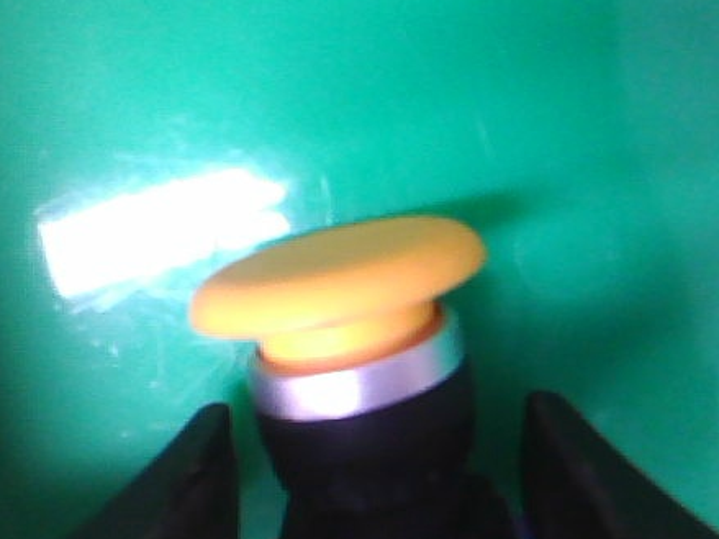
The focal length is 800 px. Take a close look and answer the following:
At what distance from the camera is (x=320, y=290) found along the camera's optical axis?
0.300ft

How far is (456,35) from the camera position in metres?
0.12

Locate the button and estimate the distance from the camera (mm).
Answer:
(339, 277), 93 mm

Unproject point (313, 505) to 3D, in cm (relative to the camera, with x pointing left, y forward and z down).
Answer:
(0.5, 9.9, 2.8)

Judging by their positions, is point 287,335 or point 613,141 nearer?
point 287,335

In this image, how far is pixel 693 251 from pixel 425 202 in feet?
0.14

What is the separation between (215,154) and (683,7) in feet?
0.24

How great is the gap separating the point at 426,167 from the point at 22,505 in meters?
0.08

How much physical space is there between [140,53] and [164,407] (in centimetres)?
5.5

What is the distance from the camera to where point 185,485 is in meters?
0.09

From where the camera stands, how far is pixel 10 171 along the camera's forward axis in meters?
0.12

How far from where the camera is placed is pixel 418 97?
123 millimetres

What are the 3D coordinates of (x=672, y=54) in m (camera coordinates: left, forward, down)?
(-0.047, 0.121, -0.032)

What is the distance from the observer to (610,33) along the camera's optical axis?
12.1 centimetres

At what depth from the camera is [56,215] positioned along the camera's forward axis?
125 millimetres

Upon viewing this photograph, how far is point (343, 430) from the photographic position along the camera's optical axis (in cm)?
9.4

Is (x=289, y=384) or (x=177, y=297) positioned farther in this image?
(x=177, y=297)
